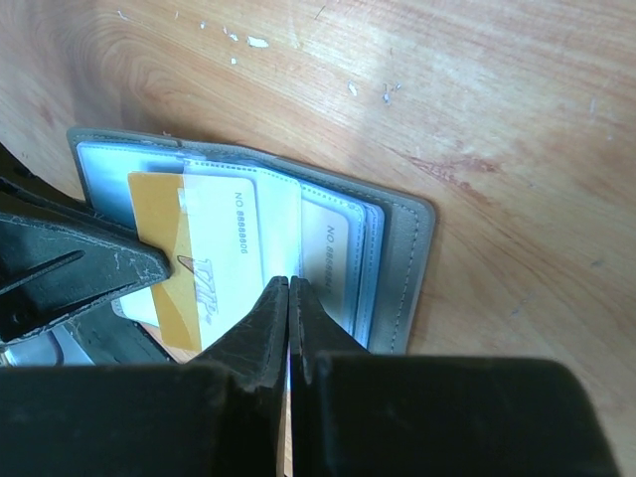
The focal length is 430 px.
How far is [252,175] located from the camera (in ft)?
0.475

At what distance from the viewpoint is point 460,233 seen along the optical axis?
11.6 centimetres

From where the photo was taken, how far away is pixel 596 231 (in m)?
0.096

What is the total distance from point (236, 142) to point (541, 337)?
0.116 metres

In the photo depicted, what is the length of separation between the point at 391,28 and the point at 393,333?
0.089 m

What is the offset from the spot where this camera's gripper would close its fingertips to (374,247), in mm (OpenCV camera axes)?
(32, -14, -21)

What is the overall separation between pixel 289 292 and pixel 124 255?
83 millimetres

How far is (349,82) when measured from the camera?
119mm

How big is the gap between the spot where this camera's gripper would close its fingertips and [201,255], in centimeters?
3.9

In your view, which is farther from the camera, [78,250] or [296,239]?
[78,250]

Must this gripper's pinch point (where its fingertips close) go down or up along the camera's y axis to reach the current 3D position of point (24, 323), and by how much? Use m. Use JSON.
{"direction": "down", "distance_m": 0.020}

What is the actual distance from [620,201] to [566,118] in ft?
0.066

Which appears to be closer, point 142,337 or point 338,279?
point 338,279

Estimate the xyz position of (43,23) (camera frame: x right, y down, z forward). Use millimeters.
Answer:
(-147, -115, 216)

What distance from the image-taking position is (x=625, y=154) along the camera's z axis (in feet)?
0.287

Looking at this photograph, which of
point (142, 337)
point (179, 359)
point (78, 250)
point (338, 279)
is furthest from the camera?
point (142, 337)

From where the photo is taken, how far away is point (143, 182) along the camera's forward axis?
161 millimetres

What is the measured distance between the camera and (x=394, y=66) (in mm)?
109

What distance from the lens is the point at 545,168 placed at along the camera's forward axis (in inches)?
3.83

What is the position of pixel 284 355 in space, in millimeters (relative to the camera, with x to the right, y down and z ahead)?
(-7, 23, 83)

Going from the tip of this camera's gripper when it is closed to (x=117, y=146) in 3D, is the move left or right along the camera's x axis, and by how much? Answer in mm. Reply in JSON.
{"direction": "left", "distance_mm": 65}

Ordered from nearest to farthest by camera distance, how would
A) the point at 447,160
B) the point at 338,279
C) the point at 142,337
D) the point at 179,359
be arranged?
1. the point at 447,160
2. the point at 338,279
3. the point at 179,359
4. the point at 142,337

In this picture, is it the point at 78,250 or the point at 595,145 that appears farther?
the point at 78,250

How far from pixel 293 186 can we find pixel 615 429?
108 millimetres

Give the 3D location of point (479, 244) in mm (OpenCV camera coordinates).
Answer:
(42, 2, 114)

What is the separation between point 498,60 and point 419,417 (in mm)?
88

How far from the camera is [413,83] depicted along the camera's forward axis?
0.354 ft
